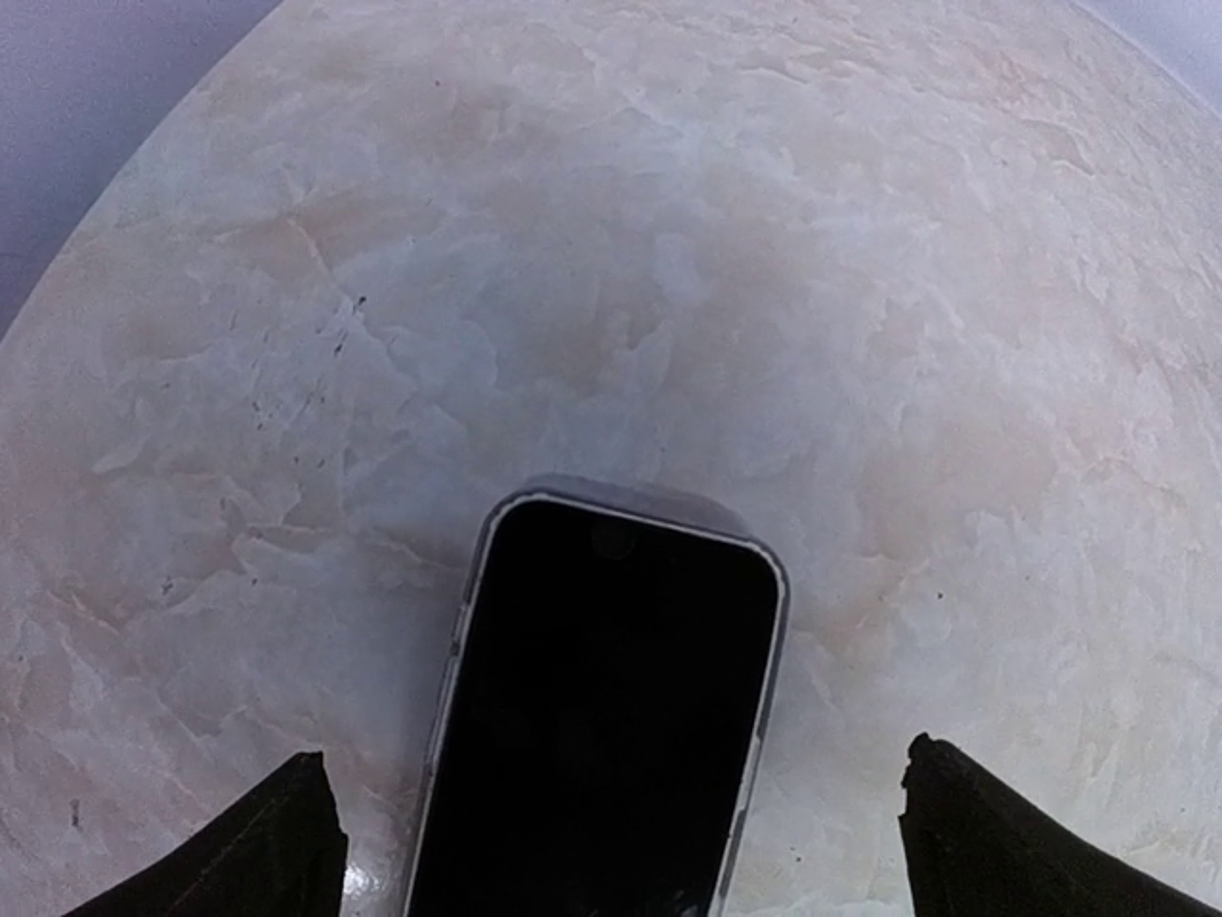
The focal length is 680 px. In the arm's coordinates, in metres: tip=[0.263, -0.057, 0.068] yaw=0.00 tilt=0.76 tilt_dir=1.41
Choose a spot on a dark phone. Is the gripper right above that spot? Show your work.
Dark phone: at (600, 734)
Spot straight below the gripper: (586, 749)
Gap right in the picture ~ 0.003 m
Gap up in the picture ~ 0.003 m
Picture right, in the arm's axes = (cos(yaw), sin(yaw)) = (cos(0.00), sin(0.00)) = (1.000, 0.000)
Picture up, in the arm's axes = (-sin(yaw), cos(yaw)) = (0.000, 1.000)
Move = gap right * picture right + gap up * picture up = 0.003 * (1.000, 0.000) + 0.003 * (0.000, 1.000) = (0.003, 0.003) m
New position = tip + move = (0.263, -0.057) + (0.003, 0.003) = (0.266, -0.054) m
Distance to move = sqrt(0.003**2 + 0.003**2) = 0.004 m
Lined up (within 0.02 m)? 0.004 < 0.02, so yes
